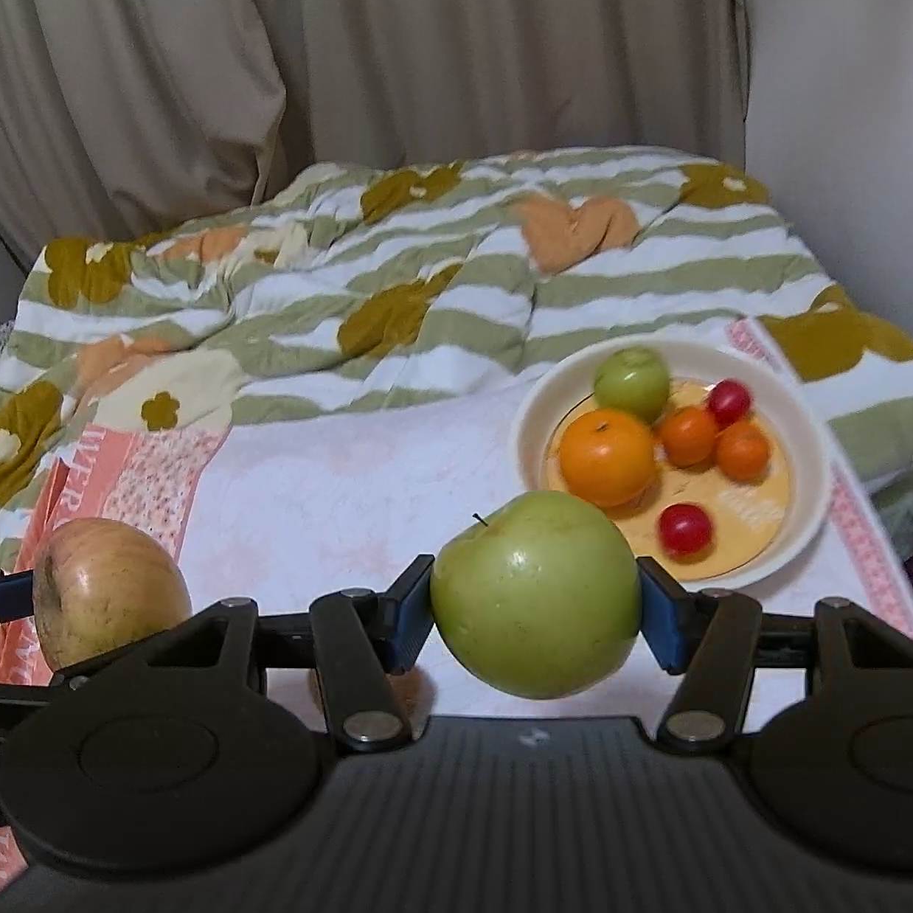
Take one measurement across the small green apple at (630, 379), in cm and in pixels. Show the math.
True size ≈ 5.1 cm
Opposite edges: (596, 367), (670, 394)
Apparent size = √((670 − 596)² + (394 − 367)²) = 79 px
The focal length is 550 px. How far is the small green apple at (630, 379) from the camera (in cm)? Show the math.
Distance = focal length × true size ÷ apparent size = 550 × 5.1 ÷ 79 = 35.5 cm
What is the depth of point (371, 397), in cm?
64.4
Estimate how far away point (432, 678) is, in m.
0.28
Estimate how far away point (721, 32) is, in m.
0.99
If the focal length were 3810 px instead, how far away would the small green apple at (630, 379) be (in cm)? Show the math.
Distance = focal length × true size ÷ apparent size = 3810 × 5.1 ÷ 79 = 246.0 cm
